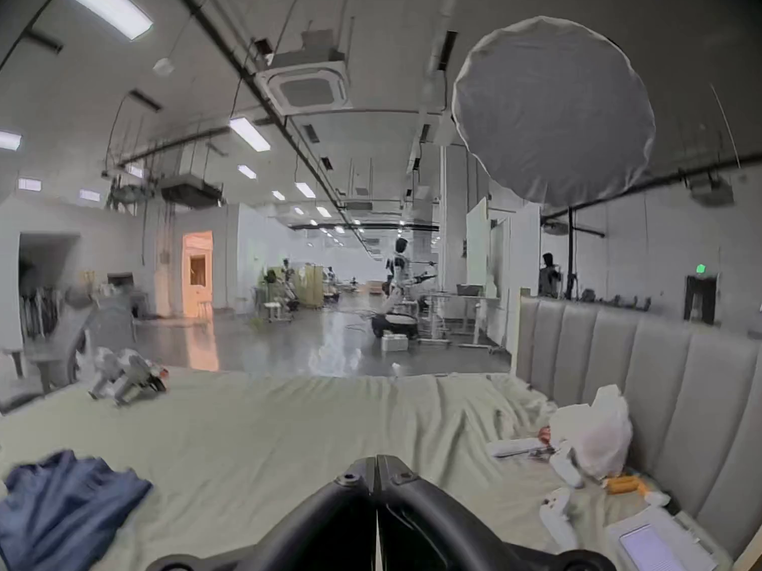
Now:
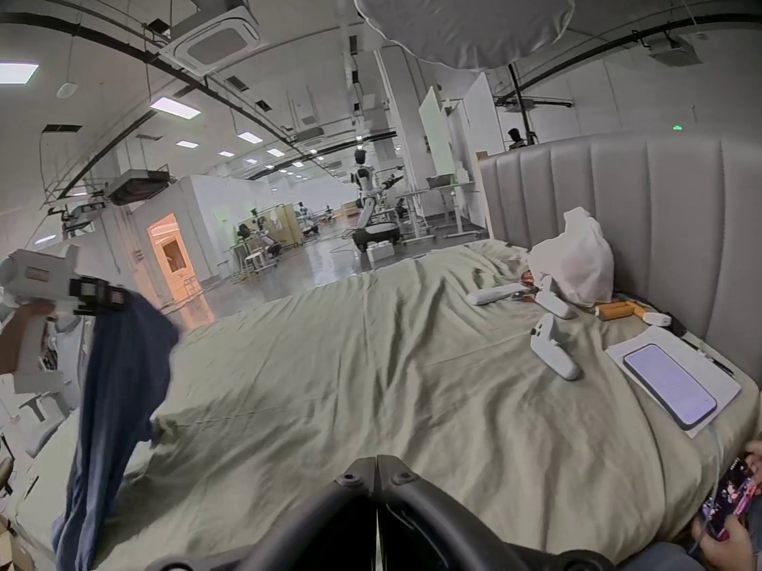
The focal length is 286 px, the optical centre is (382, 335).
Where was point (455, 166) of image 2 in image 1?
[486, 279]
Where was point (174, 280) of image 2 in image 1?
[190, 295]
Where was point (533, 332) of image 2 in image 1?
[545, 502]
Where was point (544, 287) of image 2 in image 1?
[562, 452]
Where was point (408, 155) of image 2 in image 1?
[444, 255]
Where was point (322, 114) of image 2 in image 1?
[375, 190]
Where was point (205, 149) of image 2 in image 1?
[261, 183]
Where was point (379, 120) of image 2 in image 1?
[426, 212]
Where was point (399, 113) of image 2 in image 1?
[446, 211]
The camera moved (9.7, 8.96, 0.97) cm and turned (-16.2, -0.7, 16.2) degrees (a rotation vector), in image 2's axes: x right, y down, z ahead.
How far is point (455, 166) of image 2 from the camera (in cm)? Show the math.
Same point in image 1: (486, 279)
Lens distortion: too large to triangulate
Estimated depth ≈ 325.5 cm
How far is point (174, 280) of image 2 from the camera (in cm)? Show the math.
Same point in image 1: (190, 295)
Lens distortion: too large to triangulate
Estimated depth ≈ 603.1 cm
